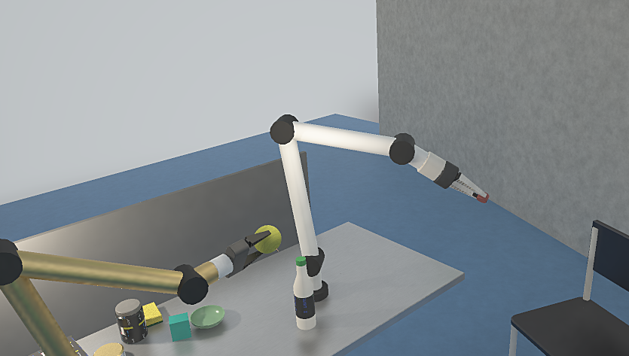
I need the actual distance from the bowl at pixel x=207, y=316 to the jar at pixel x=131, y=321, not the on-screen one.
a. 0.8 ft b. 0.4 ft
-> a
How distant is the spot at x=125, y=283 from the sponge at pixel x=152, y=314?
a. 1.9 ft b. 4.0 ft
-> a
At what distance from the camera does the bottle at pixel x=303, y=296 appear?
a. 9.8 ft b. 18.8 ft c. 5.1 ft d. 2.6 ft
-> c
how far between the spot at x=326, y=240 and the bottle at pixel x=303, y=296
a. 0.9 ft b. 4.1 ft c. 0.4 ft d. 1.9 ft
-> d
